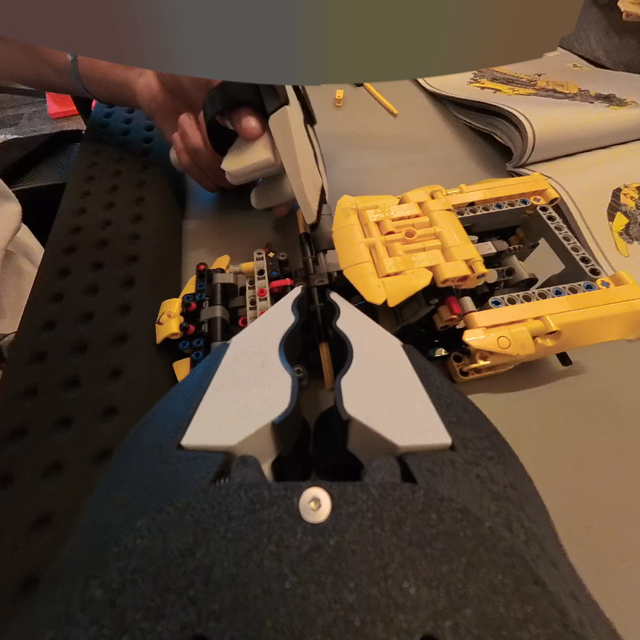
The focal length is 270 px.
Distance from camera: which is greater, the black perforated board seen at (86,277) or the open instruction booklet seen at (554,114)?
The open instruction booklet
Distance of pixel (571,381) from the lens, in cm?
15.7 cm
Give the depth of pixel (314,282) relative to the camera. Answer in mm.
147 mm
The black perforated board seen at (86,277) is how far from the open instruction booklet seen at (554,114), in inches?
15.3 in
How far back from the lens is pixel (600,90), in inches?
10.5 in
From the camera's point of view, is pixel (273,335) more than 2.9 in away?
Yes
